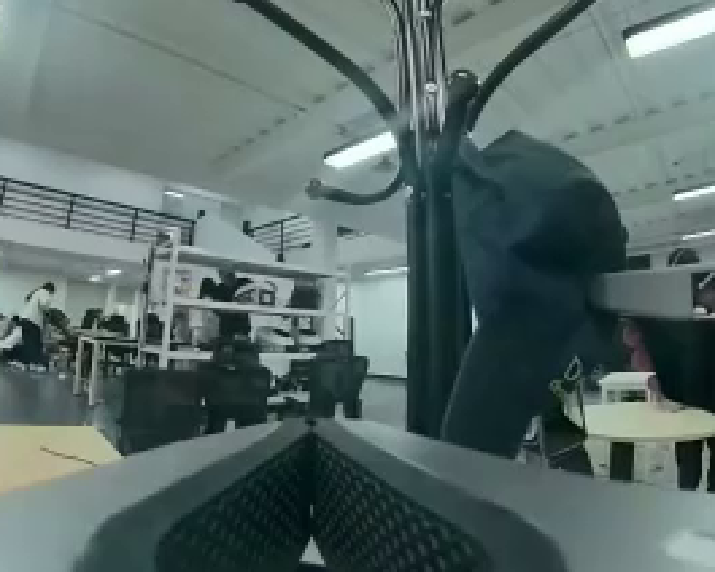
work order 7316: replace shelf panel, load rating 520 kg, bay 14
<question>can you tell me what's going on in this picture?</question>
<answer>it's a gripper's view of a big indoor workspace, with a dark garment hanging on a pole with curved hooks, plus shelves, chairs, tables and a few people in the background.</answer>
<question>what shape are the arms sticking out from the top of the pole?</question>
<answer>curved, like hooks</answer>
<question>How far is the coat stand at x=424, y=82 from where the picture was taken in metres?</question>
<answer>about 0.35 m</answer>
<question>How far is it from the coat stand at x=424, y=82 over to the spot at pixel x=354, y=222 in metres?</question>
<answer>about 4.17 m</answer>
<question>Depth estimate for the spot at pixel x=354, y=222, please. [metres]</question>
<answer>about 4.49 m</answer>
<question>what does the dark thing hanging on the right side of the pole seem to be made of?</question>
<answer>it looks like it's made of dark fabric.</answer>
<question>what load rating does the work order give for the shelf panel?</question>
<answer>the load rating is 520 kg.</answer>
